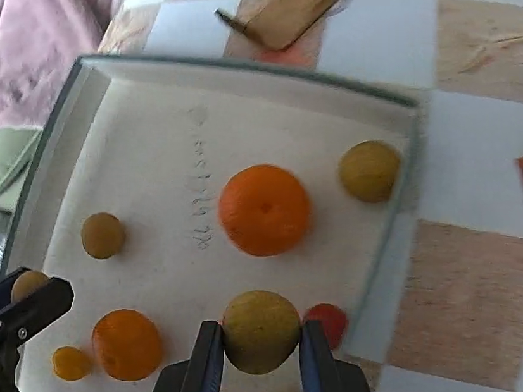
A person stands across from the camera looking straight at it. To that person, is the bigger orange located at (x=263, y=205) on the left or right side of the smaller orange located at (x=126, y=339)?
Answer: left
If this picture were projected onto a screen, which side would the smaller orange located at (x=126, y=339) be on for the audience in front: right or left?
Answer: left
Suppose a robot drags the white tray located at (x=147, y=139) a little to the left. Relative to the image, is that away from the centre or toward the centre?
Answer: away from the centre
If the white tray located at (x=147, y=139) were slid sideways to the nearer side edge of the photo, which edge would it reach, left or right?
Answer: left
